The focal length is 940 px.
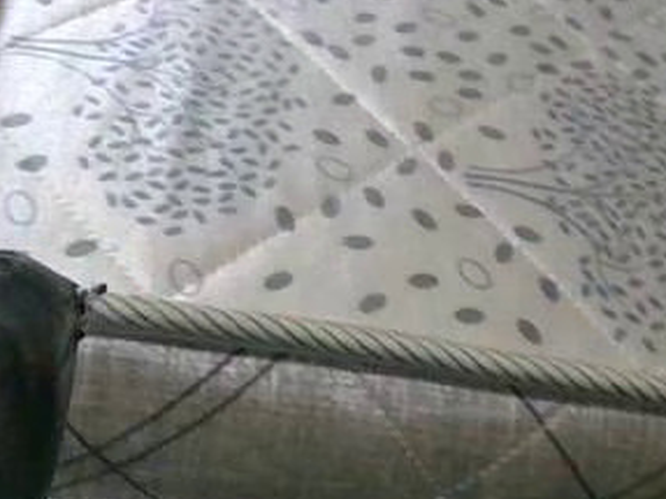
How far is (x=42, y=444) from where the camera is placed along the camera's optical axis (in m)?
0.088

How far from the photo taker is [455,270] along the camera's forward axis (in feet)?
0.928

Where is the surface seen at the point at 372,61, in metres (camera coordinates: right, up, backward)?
(0.014, 0.065, -0.323)

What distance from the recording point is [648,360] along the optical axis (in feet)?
0.930

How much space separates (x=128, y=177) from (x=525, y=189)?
0.128 meters

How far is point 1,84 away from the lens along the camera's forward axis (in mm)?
280

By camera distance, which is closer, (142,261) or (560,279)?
(142,261)

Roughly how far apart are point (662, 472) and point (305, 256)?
0.411 feet

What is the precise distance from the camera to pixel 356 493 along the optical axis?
0.274 m

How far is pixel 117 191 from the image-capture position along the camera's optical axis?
268 mm

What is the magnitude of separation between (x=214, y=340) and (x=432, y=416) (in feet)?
0.215

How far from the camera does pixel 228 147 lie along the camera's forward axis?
0.941 ft

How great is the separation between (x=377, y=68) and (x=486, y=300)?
0.307 ft

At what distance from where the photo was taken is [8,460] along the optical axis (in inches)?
3.06

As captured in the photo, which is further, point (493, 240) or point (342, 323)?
point (493, 240)

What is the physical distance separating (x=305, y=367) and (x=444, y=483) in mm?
57

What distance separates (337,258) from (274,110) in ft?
0.188

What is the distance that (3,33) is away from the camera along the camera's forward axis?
0.291 meters

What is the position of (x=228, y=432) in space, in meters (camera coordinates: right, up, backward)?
(-0.029, -0.051, -0.259)

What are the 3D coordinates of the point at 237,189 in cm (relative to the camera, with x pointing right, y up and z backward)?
(-2.8, 1.8, -27.9)
